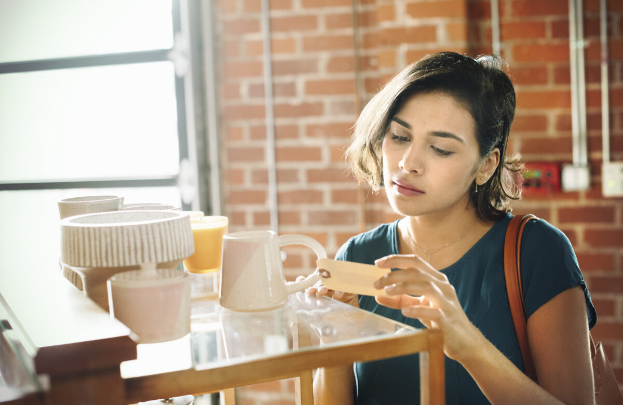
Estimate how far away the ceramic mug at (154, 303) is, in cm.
62.0
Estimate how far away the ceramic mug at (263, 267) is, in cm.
71.8
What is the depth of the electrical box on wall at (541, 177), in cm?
168.9
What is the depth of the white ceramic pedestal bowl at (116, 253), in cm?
63.3
